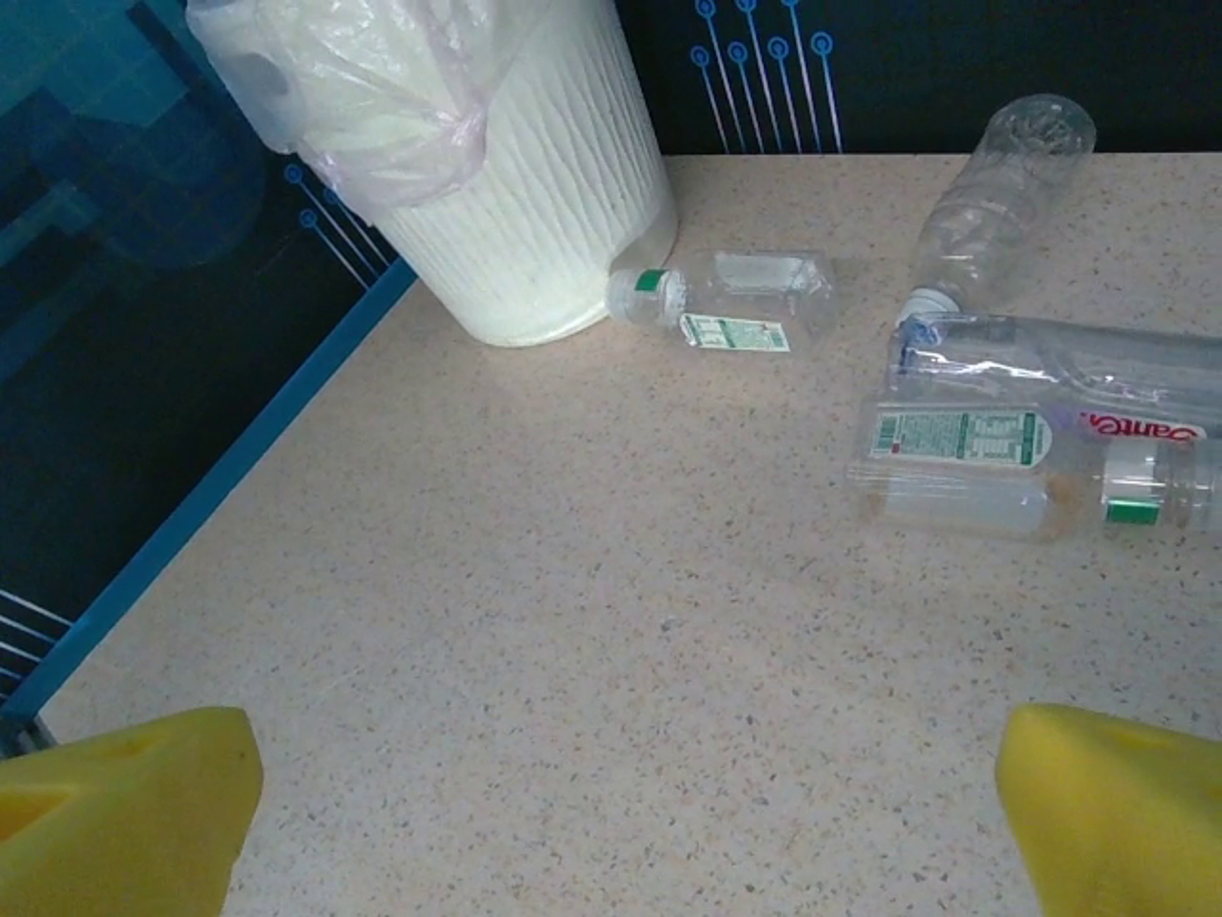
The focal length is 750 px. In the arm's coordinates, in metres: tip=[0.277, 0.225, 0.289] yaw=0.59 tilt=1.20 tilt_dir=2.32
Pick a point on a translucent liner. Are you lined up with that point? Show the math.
Translucent liner: pixel (365, 77)
Going straight down, the gripper lands: below the image
Gap right in the image ≈ -0.166 m
Gap up in the image ≈ 0.413 m
Image right, in the arm's axes = (cos(yaw), sin(yaw)) = (cos(0.59), sin(0.59)) = (0.831, 0.556)
Image up, in the arm's axes = (-sin(yaw), cos(yaw)) = (-0.556, 0.831)
Move = gap right × image right + gap up × image up = -0.166 × (0.831, 0.556) + 0.413 × (-0.556, 0.831) = (-0.368, 0.251) m
New position = tip + move = (0.277, 0.225) + (-0.368, 0.251) = (-0.091, 0.476) m
Distance to move = √((-0.368)² + 0.251²) = 0.445 m
Lined up (within 0.02 m)? 0.445 ≥ 0.02, so no
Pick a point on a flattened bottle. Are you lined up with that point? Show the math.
Flattened bottle: pixel (736, 335)
Going straight down, the gripper lands: below the image
Gap right in the image ≈ -0.013 m
Gap up in the image ≈ 0.352 m
Image right, in the arm's axes = (cos(yaw), sin(yaw)) = (cos(0.59), sin(0.59)) = (0.831, 0.556)
Image up, in the arm's axes = (-sin(yaw), cos(yaw)) = (-0.556, 0.831)
Move = gap right × image right + gap up × image up = -0.013 × (0.831, 0.556) + 0.352 × (-0.556, 0.831) = (-0.207, 0.285) m
New position = tip + move = (0.277, 0.225) + (-0.207, 0.285) = (0.070, 0.510) m
Distance to move = √((-0.207)² + 0.285²) = 0.352 m
Lined up (within 0.02 m)? 0.352 ≥ 0.02, so no
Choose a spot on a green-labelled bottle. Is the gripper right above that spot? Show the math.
Green-labelled bottle: pixel (955, 436)
Going straight down, the gripper lands: below the image
Gap right in the image ≈ 0.084 m
Gap up in the image ≈ 0.205 m
Image right, in the arm's axes = (cos(yaw), sin(yaw)) = (cos(0.59), sin(0.59)) = (0.831, 0.556)
Image up, in the arm's axes = (-sin(yaw), cos(yaw)) = (-0.556, 0.831)
Move = gap right × image right + gap up × image up = 0.084 × (0.831, 0.556) + 0.205 × (-0.556, 0.831) = (-0.044, 0.217) m
New position = tip + move = (0.277, 0.225) + (-0.044, 0.217) = (0.233, 0.442) m
Distance to move = √((-0.044)² + 0.217²) = 0.221 m
Lined up (within 0.02 m)? 0.221 ≥ 0.02, so no
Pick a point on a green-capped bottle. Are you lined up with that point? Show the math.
Green-capped bottle: pixel (736, 283)
Going straight down, the gripper lands: below the image
Gap right in the image ≈ -0.005 m
Gap up in the image ≈ 0.369 m
Image right, in the arm's axes = (cos(yaw), sin(yaw)) = (cos(0.59), sin(0.59)) = (0.831, 0.556)
Image up, in the arm's axes = (-sin(yaw), cos(yaw)) = (-0.556, 0.831)
Move = gap right × image right + gap up × image up = -0.005 × (0.831, 0.556) + 0.369 × (-0.556, 0.831) = (-0.209, 0.304) m
New position = tip + move = (0.277, 0.225) + (-0.209, 0.304) = (0.068, 0.529) m
Distance to move = √((-0.209)² + 0.304²) = 0.369 m
Lined up (within 0.02 m)? 0.369 ≥ 0.02, so no
